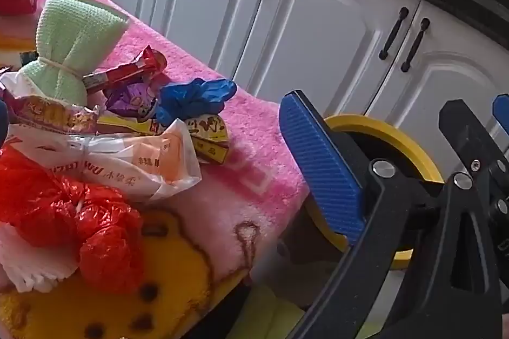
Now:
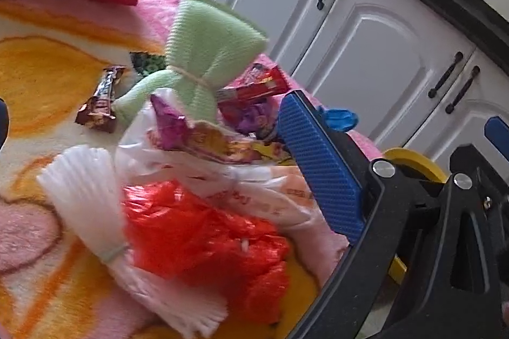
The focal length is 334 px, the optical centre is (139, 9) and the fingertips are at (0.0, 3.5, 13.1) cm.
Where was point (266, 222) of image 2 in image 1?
[113, 190]
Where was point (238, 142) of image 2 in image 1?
[81, 114]
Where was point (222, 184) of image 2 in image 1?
[70, 155]
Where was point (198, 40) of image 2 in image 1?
[57, 30]
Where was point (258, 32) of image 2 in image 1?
[115, 16]
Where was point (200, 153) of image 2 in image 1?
[39, 124]
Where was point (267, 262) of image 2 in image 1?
[99, 225]
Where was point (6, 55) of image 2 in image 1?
out of view
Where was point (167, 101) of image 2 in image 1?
[15, 82]
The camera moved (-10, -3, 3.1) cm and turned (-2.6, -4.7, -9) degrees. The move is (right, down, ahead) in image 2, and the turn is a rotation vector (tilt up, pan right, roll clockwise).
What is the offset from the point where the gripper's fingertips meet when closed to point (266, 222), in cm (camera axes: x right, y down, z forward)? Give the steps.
Same point in image 1: (113, 190)
Lens distortion: too large to triangulate
Depth by eye ≈ 16.6 cm
Right of the camera ≈ 7.9 cm
Down from the camera ≈ 13.4 cm
Offset = (right, down, depth) - fingertips = (7.9, 13.4, 16.6) - (0.0, 3.5, 13.1) = (7.9, 9.9, 3.5) cm
Would the fingertips close on that exact spot? no
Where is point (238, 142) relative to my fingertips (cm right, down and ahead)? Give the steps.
Same point in image 1: (81, 114)
Lens distortion: too large to triangulate
Depth by eye ≈ 20.6 cm
Right of the camera ≈ 6.7 cm
Down from the camera ≈ 9.0 cm
Offset = (right, down, depth) - fingertips = (6.7, 9.0, 20.6) - (0.0, 3.5, 13.1) = (6.7, 5.5, 7.5) cm
Would the fingertips close on that exact spot? no
